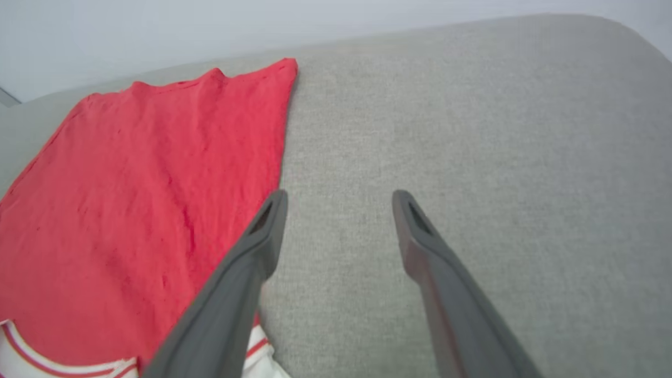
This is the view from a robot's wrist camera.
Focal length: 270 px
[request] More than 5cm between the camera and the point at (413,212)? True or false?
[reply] true
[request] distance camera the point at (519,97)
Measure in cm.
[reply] approx. 24.5cm
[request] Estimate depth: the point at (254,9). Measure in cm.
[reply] approx. 47.6cm
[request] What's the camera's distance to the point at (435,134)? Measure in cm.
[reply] approx. 23.5cm
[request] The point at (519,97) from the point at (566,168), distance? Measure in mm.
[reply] approx. 83mm
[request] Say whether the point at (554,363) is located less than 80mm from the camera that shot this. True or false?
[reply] false
